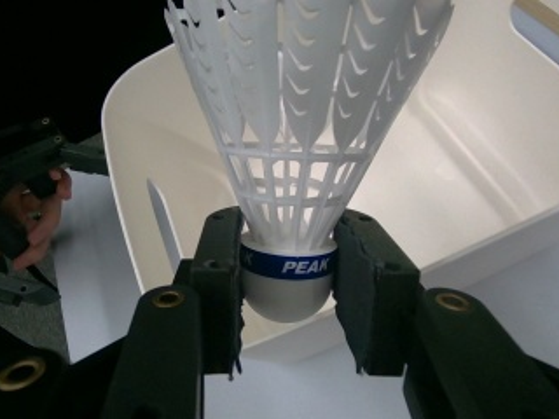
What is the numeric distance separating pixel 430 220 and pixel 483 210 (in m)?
0.038

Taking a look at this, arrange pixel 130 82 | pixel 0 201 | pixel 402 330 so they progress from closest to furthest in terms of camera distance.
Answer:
1. pixel 402 330
2. pixel 130 82
3. pixel 0 201

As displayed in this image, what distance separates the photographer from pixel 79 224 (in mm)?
355

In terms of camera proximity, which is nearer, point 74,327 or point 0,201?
point 0,201

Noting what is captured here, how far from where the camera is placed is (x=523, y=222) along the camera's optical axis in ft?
0.492

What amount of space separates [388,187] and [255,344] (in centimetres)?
21.3

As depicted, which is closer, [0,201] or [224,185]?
[0,201]

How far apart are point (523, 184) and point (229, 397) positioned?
26.7cm

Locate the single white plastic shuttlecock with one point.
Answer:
[299,131]

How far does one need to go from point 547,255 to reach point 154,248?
0.876 ft

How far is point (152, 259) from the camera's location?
0.594ft

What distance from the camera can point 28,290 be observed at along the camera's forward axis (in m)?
0.199

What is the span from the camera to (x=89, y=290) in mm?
325

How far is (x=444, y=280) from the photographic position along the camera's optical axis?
0.184m

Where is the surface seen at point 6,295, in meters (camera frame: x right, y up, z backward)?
(-0.154, -0.049, -0.200)

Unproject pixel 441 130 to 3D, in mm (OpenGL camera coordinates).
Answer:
(134, 67, -329)

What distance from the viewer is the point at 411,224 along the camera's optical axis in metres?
0.300

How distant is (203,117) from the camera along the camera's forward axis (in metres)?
0.272
